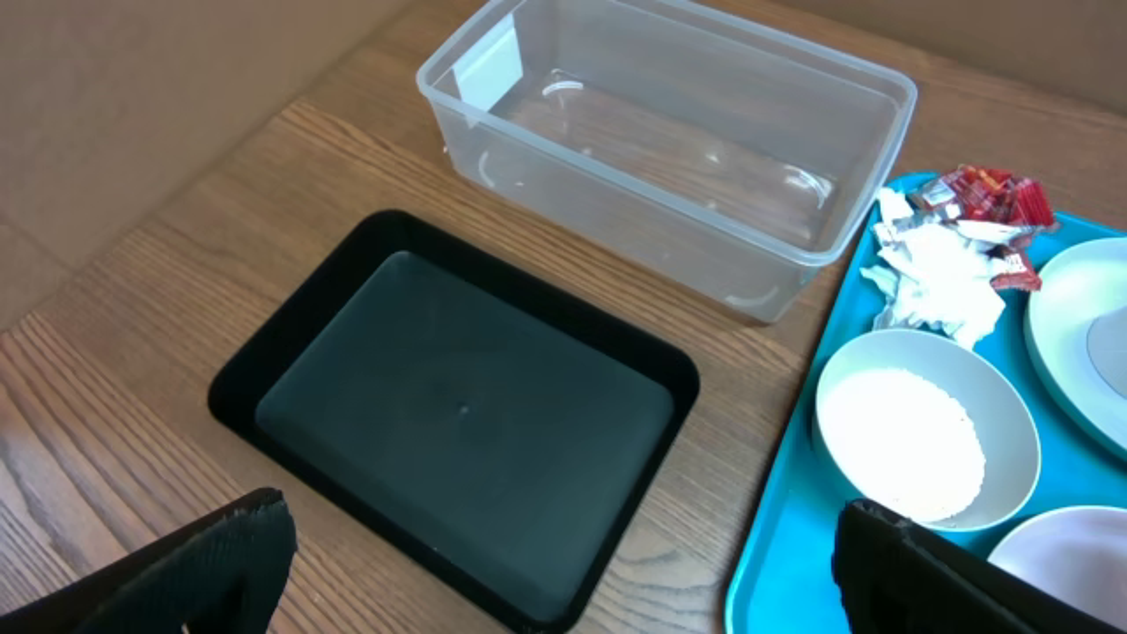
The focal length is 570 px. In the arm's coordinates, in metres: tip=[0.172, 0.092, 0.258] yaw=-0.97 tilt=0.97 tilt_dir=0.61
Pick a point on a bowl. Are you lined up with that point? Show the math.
Bowl: pixel (913, 351)
Where the gripper would land if it went straight down: (567, 607)
Gap right in the picture ≈ 0.218 m
Gap up in the picture ≈ 0.145 m
Picture right, in the arm's axes = (cos(yaw), sin(yaw)) = (cos(-0.97), sin(-0.97)) = (0.565, -0.825)
Picture up, in the arm's axes = (-sin(yaw), cos(yaw)) = (0.825, 0.565)
Move = gap right × picture right + gap up × picture up = 0.218 × (0.565, -0.825) + 0.145 × (0.825, 0.565) = (0.243, -0.098) m
New position = tip + move = (0.172, 0.092) + (0.243, -0.098) = (0.415, -0.006) m
Distance to move = √(0.243² + (-0.098)²) = 0.262 m
Lined up (within 0.02 m)? 0.262 ≥ 0.02, so no
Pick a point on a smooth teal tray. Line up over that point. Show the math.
Smooth teal tray: pixel (784, 599)
Where the gripper would land if it went straight down: (567, 607)
Gap right in the picture ≈ 0.124 m
Gap up in the picture ≈ 0.005 m
Picture right, in the arm's axes = (cos(yaw), sin(yaw)) = (cos(-0.97), sin(-0.97)) = (0.565, -0.825)
Picture up, in the arm's axes = (-sin(yaw), cos(yaw)) = (0.825, 0.565)
Move = gap right × picture right + gap up × picture up = 0.124 × (0.565, -0.825) + 0.005 × (0.825, 0.565) = (0.074, -0.099) m
New position = tip + move = (0.172, 0.092) + (0.074, -0.099) = (0.246, -0.007) m
Distance to move = √(0.074² + (-0.099)²) = 0.124 m
Already lined up (within 0.02 m)? 0.124 ≥ 0.02, so no
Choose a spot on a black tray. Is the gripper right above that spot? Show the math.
Black tray: pixel (471, 405)
Where the gripper would land if it went straight down: (567, 607)
Gap right in the picture ≈ -0.067 m
Gap up in the picture ≈ 0.123 m
Picture right, in the arm's axes = (cos(yaw), sin(yaw)) = (cos(-0.97), sin(-0.97)) = (0.565, -0.825)
Picture up, in the arm's axes = (-sin(yaw), cos(yaw)) = (0.825, 0.565)
Move = gap right × picture right + gap up × picture up = -0.067 × (0.565, -0.825) + 0.123 × (0.825, 0.565) = (0.064, 0.125) m
New position = tip + move = (0.172, 0.092) + (0.064, 0.125) = (0.236, 0.217) m
Distance to move = √(0.064² + 0.125²) = 0.140 m
Lined up (within 0.02 m)? 0.140 ≥ 0.02, so no
